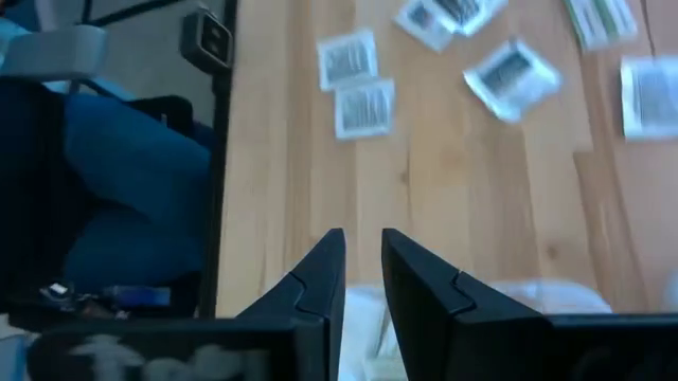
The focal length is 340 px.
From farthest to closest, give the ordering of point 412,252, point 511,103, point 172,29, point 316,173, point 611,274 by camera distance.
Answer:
point 172,29, point 316,173, point 511,103, point 611,274, point 412,252

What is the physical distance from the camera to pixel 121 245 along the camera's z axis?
1.960ft

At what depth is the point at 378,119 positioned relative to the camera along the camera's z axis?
30.4 centimetres

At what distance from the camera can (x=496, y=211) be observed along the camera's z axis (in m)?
0.258

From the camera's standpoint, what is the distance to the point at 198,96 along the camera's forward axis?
1491mm

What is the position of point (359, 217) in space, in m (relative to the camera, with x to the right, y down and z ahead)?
(0.019, 0.025, 0.294)

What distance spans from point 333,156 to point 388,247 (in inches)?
8.76

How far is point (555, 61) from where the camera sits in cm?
26.4

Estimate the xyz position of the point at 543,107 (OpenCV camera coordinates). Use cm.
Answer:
(15.7, -6.1, 26.1)

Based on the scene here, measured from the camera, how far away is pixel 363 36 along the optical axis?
32.7cm

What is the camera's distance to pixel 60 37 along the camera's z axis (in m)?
0.666

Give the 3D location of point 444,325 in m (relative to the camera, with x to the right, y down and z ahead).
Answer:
(0.020, 0.025, 0.063)

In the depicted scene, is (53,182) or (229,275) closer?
(229,275)

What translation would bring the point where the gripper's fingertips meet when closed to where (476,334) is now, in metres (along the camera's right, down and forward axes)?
(0.011, 0.004, -0.056)

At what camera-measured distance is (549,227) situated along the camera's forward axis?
9.60 inches

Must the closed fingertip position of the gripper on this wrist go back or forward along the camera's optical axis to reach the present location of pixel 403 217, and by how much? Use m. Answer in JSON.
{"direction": "forward", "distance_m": 0.172}

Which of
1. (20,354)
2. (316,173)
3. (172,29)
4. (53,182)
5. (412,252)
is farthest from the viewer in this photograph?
(172,29)

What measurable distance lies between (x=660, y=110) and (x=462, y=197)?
0.465 feet

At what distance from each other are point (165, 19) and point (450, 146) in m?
1.858

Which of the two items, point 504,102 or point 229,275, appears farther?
point 229,275

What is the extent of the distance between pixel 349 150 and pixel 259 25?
0.185 m

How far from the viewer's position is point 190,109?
2.476 feet

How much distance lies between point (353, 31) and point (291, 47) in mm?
66

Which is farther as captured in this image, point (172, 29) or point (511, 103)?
point (172, 29)

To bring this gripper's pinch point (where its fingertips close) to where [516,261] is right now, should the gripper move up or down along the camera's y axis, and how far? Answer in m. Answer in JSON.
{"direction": "down", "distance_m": 0.035}

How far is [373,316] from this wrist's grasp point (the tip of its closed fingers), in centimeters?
17.8

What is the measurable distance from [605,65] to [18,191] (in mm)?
779
